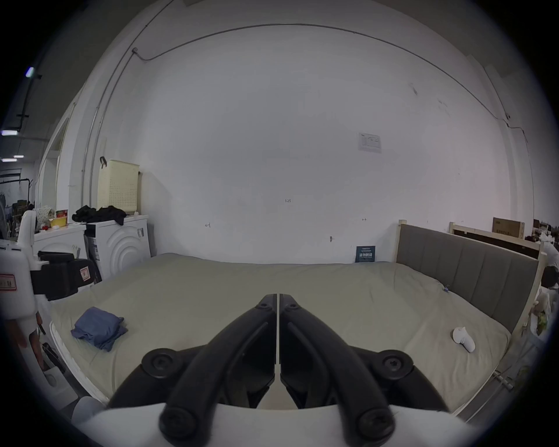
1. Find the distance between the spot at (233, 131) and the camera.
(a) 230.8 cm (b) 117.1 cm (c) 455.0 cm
b
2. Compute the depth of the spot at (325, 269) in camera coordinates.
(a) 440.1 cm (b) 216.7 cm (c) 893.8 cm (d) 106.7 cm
d
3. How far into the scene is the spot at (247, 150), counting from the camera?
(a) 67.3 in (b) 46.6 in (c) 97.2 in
b
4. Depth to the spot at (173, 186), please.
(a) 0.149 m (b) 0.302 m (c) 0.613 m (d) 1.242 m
d
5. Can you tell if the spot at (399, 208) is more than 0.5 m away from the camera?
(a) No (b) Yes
b
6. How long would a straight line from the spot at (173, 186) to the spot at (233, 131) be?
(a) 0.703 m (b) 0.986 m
a
